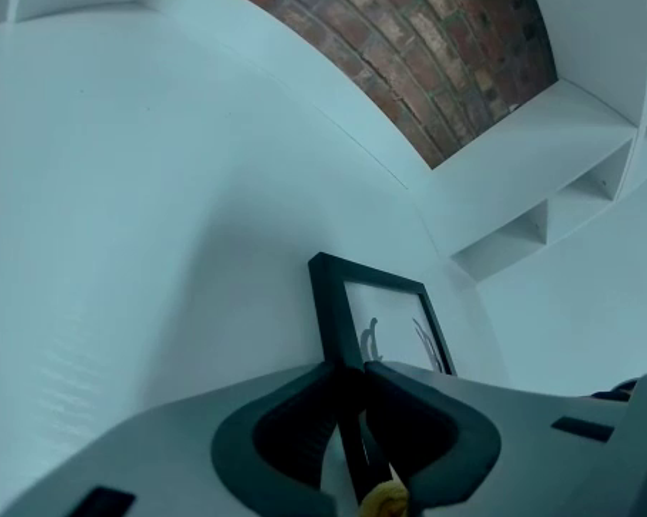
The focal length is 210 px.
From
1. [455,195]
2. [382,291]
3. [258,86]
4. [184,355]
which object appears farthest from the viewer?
[455,195]

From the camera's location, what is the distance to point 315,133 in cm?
26.9

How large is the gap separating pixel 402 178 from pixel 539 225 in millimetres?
383

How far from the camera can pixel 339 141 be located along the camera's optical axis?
32.3 cm

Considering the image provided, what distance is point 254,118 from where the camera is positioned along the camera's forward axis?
0.180 m

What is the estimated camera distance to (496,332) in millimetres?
475

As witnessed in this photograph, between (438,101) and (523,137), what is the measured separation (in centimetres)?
21.5

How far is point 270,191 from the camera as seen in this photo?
142 mm

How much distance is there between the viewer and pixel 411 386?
69 millimetres

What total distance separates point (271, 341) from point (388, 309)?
8.4cm

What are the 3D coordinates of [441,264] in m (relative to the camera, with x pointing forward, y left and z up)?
(0.357, -0.213, -0.010)

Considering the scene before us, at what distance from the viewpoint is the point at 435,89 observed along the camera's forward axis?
38.1 centimetres

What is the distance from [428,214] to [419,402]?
474 mm

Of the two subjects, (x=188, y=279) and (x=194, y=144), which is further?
(x=194, y=144)

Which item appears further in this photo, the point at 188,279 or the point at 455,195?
the point at 455,195

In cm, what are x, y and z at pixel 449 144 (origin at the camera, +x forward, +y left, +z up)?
(50.1, -34.7, 32.4)

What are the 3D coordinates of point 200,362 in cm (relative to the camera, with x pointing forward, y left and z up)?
(6.7, 4.4, -3.6)

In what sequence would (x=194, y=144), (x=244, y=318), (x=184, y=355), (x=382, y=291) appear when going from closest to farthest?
1. (x=184, y=355)
2. (x=244, y=318)
3. (x=194, y=144)
4. (x=382, y=291)

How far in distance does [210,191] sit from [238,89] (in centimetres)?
17.2

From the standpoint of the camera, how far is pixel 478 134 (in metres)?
0.469

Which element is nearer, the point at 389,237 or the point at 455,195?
the point at 389,237

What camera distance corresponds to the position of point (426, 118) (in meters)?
0.444

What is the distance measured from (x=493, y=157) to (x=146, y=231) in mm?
566
